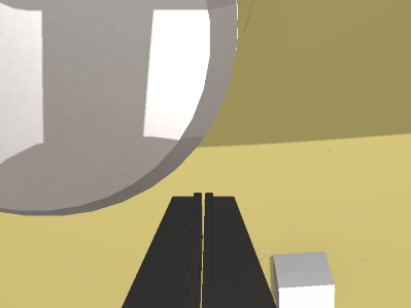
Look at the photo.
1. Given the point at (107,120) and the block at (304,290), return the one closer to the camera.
It looks like the point at (107,120) is nearer.
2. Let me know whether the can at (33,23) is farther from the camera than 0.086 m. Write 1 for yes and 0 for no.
0
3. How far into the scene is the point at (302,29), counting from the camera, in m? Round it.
The camera is 0.19 m from the point at (302,29).
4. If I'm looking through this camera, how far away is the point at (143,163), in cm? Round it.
It's about 8 cm away.
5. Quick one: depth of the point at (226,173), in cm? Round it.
Roughly 22 cm.
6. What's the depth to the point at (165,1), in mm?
Looks like 67 mm.
